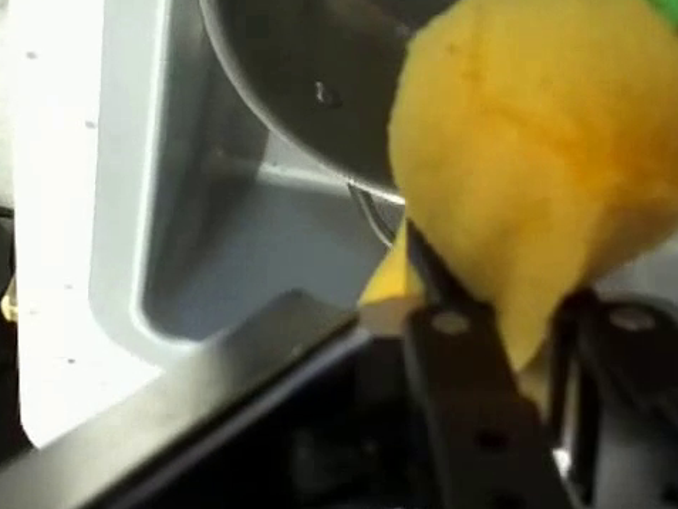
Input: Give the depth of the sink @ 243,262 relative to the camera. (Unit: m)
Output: 0.311
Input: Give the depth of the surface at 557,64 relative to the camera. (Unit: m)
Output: 0.130
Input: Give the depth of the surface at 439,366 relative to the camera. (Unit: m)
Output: 0.115
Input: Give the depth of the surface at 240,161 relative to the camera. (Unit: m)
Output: 0.327
